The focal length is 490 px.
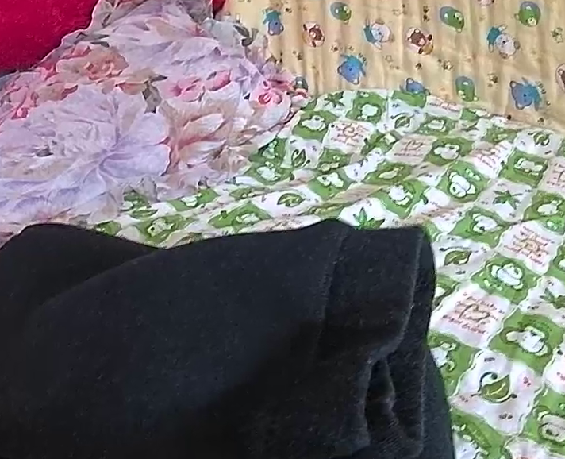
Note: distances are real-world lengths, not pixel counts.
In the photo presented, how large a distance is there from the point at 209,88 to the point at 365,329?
1.393 ft

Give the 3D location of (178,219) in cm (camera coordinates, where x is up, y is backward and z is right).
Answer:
(0.9, -40.7, -8.6)

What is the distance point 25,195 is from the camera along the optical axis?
1.330 feet

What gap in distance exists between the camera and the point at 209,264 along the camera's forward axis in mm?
182

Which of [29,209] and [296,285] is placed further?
[29,209]

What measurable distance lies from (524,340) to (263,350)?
184 mm

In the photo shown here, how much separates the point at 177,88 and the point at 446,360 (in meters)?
0.40

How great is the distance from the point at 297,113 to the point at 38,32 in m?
0.31

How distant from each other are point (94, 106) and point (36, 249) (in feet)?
0.93

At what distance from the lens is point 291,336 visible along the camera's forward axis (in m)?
0.17

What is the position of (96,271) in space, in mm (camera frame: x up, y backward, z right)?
(-19, -220, -88)

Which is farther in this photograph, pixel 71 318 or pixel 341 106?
pixel 341 106

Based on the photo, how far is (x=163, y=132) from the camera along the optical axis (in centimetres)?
49.2

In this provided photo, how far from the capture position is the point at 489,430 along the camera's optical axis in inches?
8.26

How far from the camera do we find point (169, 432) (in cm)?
14.6

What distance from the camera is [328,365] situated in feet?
0.49

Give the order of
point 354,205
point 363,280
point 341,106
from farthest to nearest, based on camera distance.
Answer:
point 341,106 → point 354,205 → point 363,280

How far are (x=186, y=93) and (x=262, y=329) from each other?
0.40 meters

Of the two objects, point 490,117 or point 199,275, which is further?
point 490,117

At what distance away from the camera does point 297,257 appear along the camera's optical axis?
0.18 meters

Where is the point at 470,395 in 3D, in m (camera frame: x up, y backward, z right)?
(-0.079, -0.233, 0.102)

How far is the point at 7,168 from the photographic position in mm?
409

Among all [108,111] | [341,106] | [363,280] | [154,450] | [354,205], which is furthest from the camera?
[341,106]
